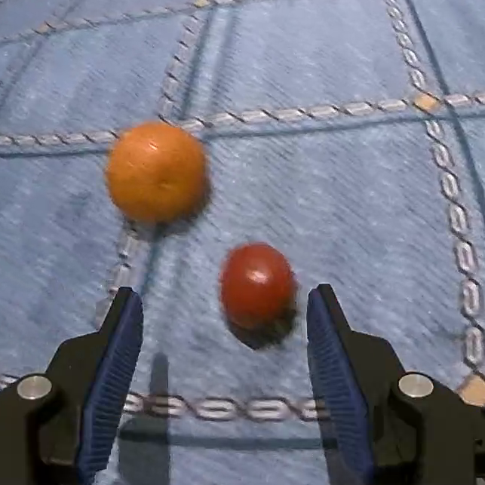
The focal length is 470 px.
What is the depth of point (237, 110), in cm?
22.0
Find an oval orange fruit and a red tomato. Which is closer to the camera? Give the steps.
Oval orange fruit: pixel (155, 163), depth ≈ 16.6 cm
Red tomato: pixel (256, 279), depth ≈ 13.3 cm
Compare the depths: 13.3 < 16.6
Closer: red tomato
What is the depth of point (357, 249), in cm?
15.7
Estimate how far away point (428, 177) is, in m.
0.169
